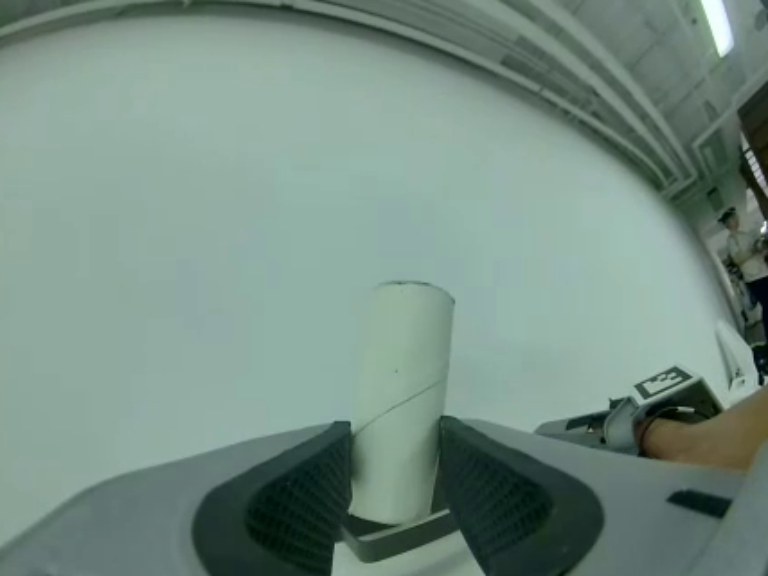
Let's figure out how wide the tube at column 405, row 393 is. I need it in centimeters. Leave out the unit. 3.9
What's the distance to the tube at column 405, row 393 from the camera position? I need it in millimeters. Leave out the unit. 112
